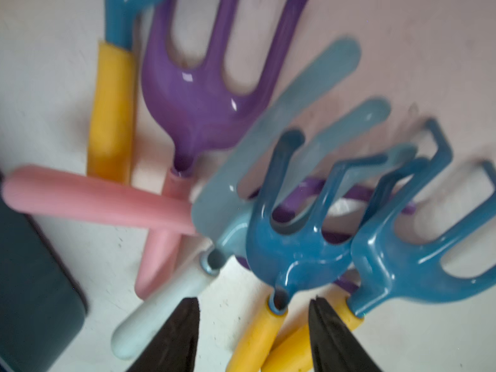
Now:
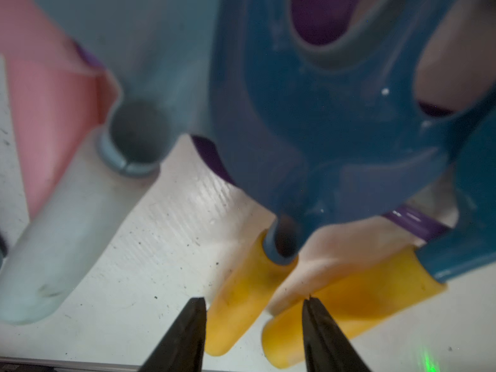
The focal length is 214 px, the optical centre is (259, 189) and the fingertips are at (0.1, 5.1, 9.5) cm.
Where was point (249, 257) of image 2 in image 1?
[260, 311]
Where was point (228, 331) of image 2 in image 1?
[248, 365]
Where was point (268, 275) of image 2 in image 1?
[272, 321]
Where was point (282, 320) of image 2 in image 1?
[276, 354]
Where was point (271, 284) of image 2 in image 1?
[273, 327]
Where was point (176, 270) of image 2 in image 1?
[210, 324]
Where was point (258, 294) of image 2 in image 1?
[267, 334]
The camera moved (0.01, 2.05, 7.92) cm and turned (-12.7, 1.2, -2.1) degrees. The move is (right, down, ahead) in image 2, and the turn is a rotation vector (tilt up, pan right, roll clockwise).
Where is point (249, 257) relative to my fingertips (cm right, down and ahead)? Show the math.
Same point in image 1: (260, 311)
Lens distortion: small
With the camera's turn undone = (260, 311) rotated by (12.7, -1.2, 2.1) degrees = (252, 254)
Disparity in x = 252 - 249 = 3 px, too small to triangulate
Depth ≈ 8.8 cm
Right of the camera ≈ -0.4 cm
Down from the camera ≈ 2.6 cm
From the fingertips = (right, down, depth) - fingertips = (-0.4, 2.6, 8.8) - (0.1, 5.1, 9.5) = (-0.5, -2.5, -0.7) cm
Would the fingertips close on that exact spot? no
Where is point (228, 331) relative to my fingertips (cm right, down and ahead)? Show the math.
Same point in image 1: (248, 365)
Lens distortion: small, but non-square pixels can throw off triangulation
Depth ≈ 10.8 cm
Right of the camera ≈ -1.5 cm
Down from the camera ≈ 6.7 cm
From the fingertips = (right, down, depth) - fingertips = (-1.5, 6.7, 10.8) - (0.1, 5.1, 9.5) = (-1.6, 1.6, 1.3) cm
Would the fingertips close on that exact spot? no
